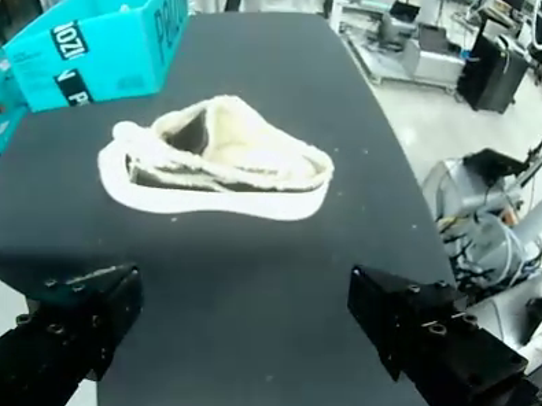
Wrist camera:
Work out how far point x=168, y=137 is from the camera's viewpoint. (in mm) Digits only.
281
I need to know which is nearer the camera, point x=443, y=336 or the shoebox at pixel x=106, y=39.
point x=443, y=336
What's the depth of point x=445, y=265 in this frame (mm)? Digits only.
291
At what distance from the camera does point x=231, y=321 appear (mm)? Digits only.
252
What's the depth to point x=441, y=139 (mm)? Digits only.
1510
need distance the shoebox at pixel x=106, y=39 to point x=443, y=336
(in mm) Digits only.
482
How far off is point x=168, y=137 from point x=231, y=321 (mm)? Digits only.
193
For point x=41, y=188 and point x=464, y=24, which is farther from the camera?
point x=464, y=24
